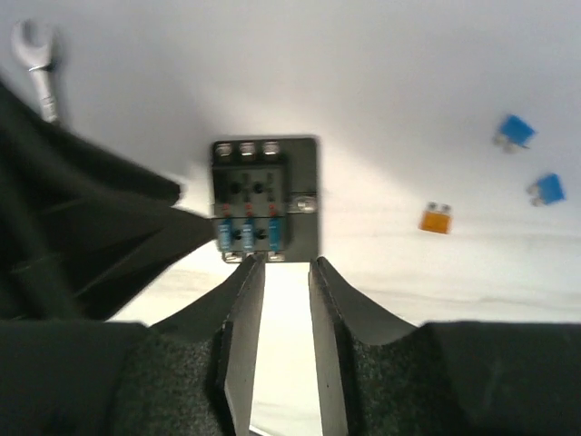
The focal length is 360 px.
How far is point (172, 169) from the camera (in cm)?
24.3
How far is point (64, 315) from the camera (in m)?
0.139
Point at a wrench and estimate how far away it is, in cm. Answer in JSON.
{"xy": [34, 58], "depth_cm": 22.3}
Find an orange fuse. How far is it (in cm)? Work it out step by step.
Location: (437, 218)
Endpoints: (434, 232), (438, 204)
Apparent size = √((438 − 434)² + (232 − 204)²) = 28 px
Actual size ≈ 1.9 cm
Depth = focal length × actual size ÷ apparent size = 360 × 1.9 ÷ 28 = 24.4 cm
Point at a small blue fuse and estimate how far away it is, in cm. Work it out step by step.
Location: (273, 224)
Endpoints: (273, 217), (275, 251)
Apparent size = √((275 − 273)² + (251 − 217)²) = 34 px
Actual size ≈ 2.2 cm
Depth = focal length × actual size ÷ apparent size = 360 × 2.2 ÷ 34 = 23.3 cm
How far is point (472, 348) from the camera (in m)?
0.033
